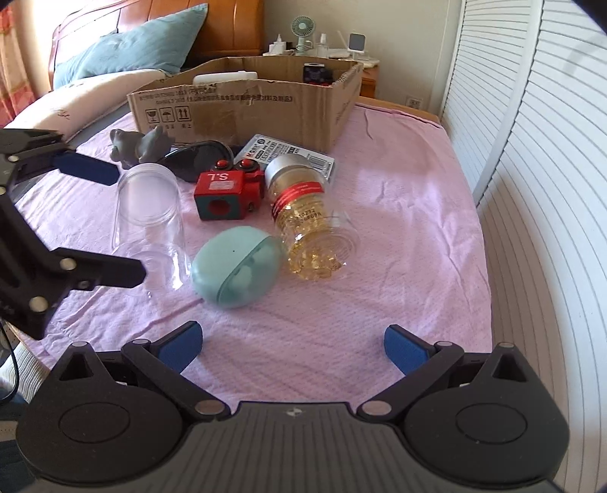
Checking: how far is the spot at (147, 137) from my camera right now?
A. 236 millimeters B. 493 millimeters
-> A
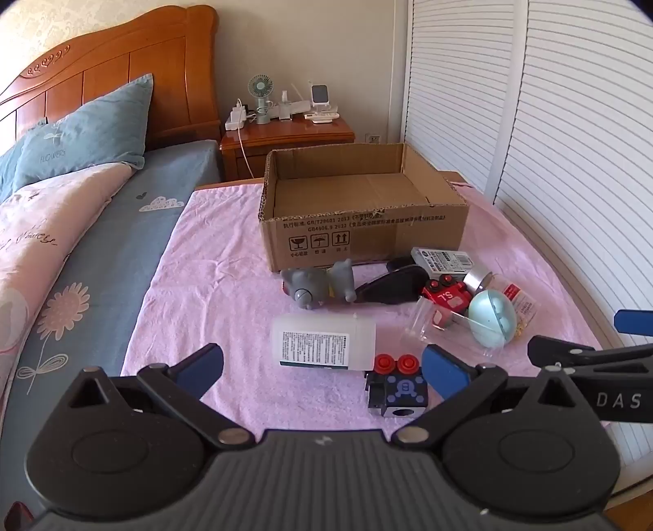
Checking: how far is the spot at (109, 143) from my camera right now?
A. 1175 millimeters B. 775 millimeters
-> B
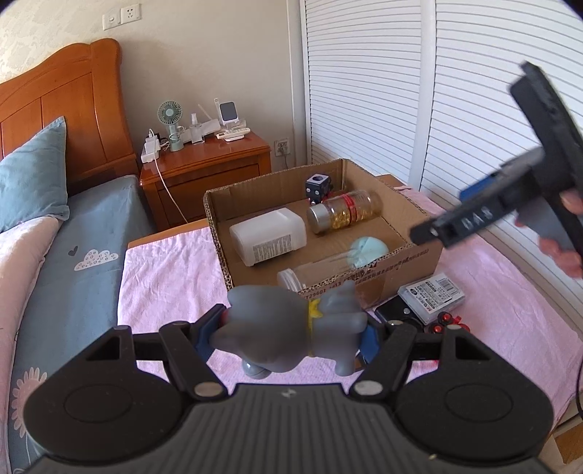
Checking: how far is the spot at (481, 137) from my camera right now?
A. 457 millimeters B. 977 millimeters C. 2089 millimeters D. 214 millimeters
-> A
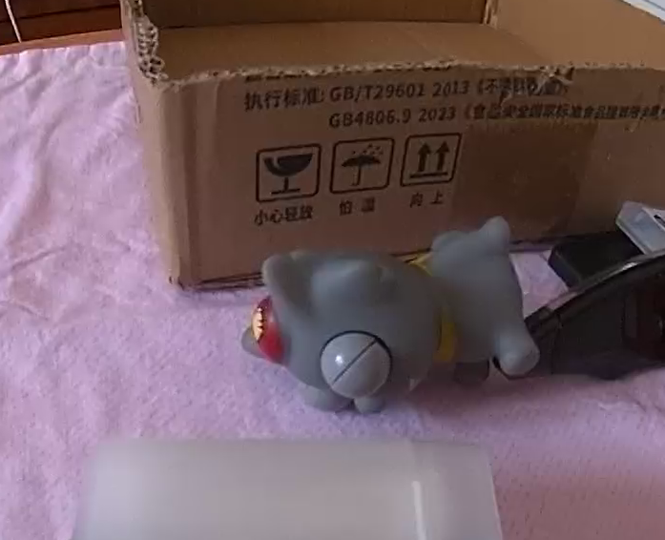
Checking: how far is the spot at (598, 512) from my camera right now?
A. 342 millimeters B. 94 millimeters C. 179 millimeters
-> C
